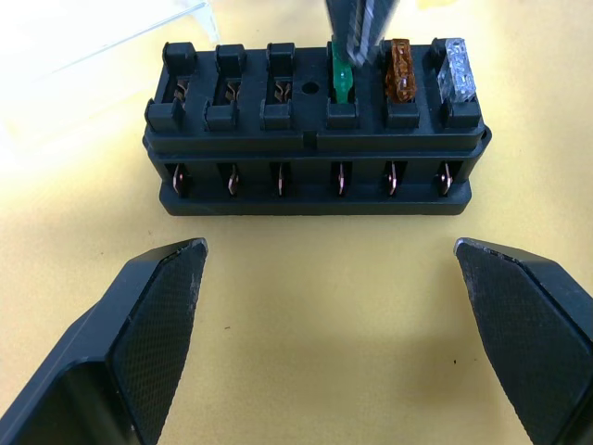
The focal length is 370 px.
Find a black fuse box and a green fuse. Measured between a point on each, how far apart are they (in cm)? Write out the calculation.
Black fuse box: at (250, 134), depth ~ 9.7 cm
Green fuse: at (343, 71), depth ~ 9.4 cm
Gap across the image ~ 2.9 cm
Depth gap = 9.7 - 9.4 = 0.3 cm
Total distance = sqrt(gap across the image**2 + depth gap**2) = sqrt(2.9**2 + 0.3**2) = 2.9 cm
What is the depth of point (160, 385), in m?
0.07
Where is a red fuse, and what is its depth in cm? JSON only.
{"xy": [400, 81], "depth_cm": 9.2}
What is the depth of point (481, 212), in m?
0.11
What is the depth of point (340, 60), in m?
0.10
